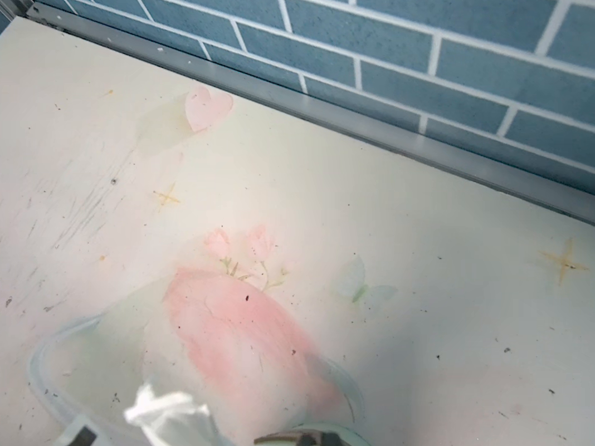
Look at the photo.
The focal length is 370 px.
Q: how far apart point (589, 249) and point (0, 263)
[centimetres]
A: Best guess: 50.1 centimetres.
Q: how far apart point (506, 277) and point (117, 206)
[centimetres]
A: Best guess: 33.9 centimetres.
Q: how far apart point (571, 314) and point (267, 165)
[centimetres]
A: Best guess: 26.0 centimetres.
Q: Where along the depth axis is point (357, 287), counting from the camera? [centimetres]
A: The camera is 29.1 centimetres from point (357, 287).
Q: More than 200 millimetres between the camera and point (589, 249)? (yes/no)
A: yes
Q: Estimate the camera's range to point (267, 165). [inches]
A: About 13.6 inches.
